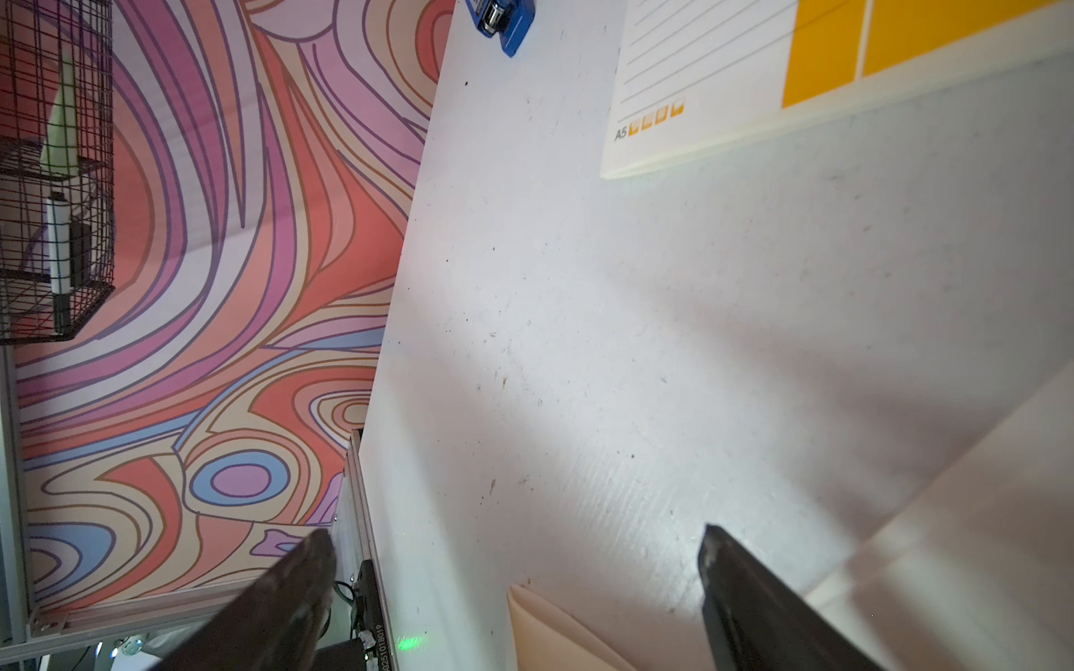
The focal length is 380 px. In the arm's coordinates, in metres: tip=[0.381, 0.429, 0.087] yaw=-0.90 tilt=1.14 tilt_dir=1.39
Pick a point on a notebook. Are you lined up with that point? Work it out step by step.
Notebook: pixel (733, 73)
Going straight down, the gripper lands at: (684, 523)
Offset right in the image ~ 0.045 m
Offset up in the image ~ 0.145 m
Image right, in the arm's axes = (cos(yaw), sin(yaw)) = (cos(-0.90), sin(-0.90)) = (0.622, -0.783)
Image up, in the arm's axes = (-sin(yaw), cos(yaw)) = (0.783, 0.622)
Move = offset right * image right + offset up * image up = 0.045 * (0.622, -0.783) + 0.145 * (0.783, 0.622) = (0.142, 0.055) m
Target = tip + move = (0.381, 0.429) + (0.142, 0.055) = (0.523, 0.484) m
Length of the move = sqrt(0.142**2 + 0.055**2) = 0.152 m
Lined up (within 0.02 m)? 0.152 >= 0.02, so no
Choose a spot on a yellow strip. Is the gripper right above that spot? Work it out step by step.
Yellow strip: pixel (822, 26)
Going straight down, the gripper lands at: (684, 523)
Offset right in the image ~ 0.070 m
Offset up in the image ~ 0.136 m
Image right, in the arm's axes = (cos(yaw), sin(yaw)) = (cos(-0.90), sin(-0.90)) = (0.622, -0.783)
Image up, in the arm's axes = (-sin(yaw), cos(yaw)) = (0.783, 0.622)
Move = offset right * image right + offset up * image up = 0.070 * (0.622, -0.783) + 0.136 * (0.783, 0.622) = (0.150, 0.030) m
Target = tip + move = (0.381, 0.429) + (0.150, 0.030) = (0.531, 0.459) m
Length of the move = sqrt(0.150**2 + 0.030**2) = 0.153 m
Lined up (within 0.02 m)? 0.153 >= 0.02, so no
